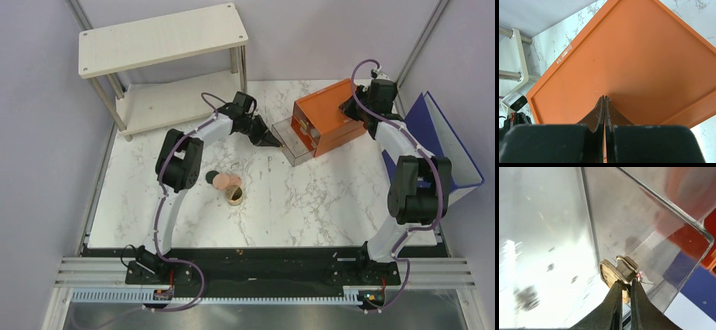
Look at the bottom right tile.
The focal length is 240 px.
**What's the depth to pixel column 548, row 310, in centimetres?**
20.1 centimetres

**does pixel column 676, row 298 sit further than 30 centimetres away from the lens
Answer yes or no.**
yes

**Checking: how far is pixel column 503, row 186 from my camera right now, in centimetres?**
9.4 centimetres

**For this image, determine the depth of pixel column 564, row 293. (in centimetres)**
20.4 centimetres

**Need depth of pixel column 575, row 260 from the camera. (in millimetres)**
180 millimetres

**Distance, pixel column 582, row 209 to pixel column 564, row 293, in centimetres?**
8.8 centimetres

